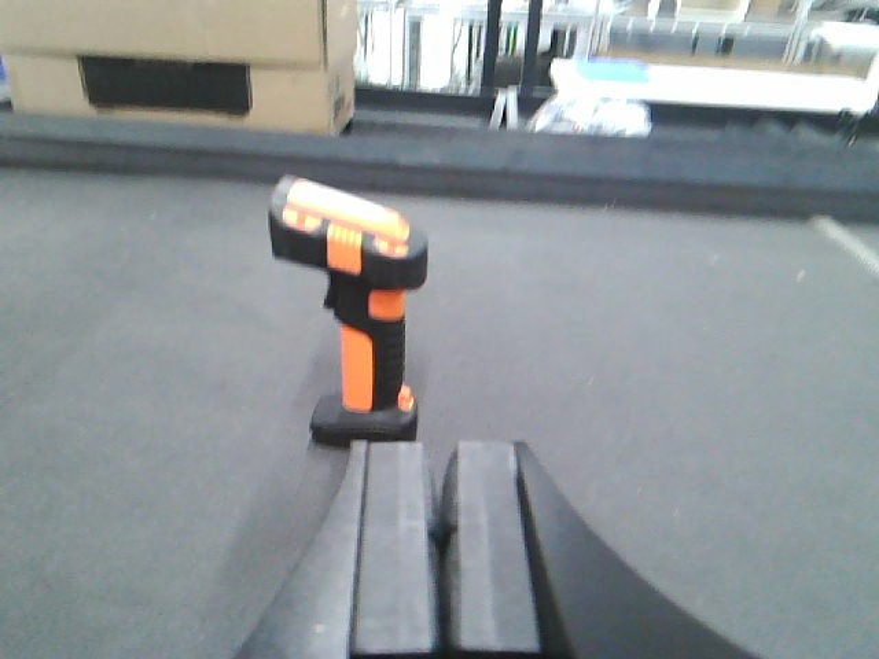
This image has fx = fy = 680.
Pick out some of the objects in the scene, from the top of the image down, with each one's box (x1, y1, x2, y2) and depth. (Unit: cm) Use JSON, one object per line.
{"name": "brown cardboard box", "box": [0, 0, 357, 67], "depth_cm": 92.4}
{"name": "brown cardboard box", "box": [4, 54, 354, 135], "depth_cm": 96.7}
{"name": "orange black cordless drill", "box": [269, 177, 427, 445], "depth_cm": 40.6}

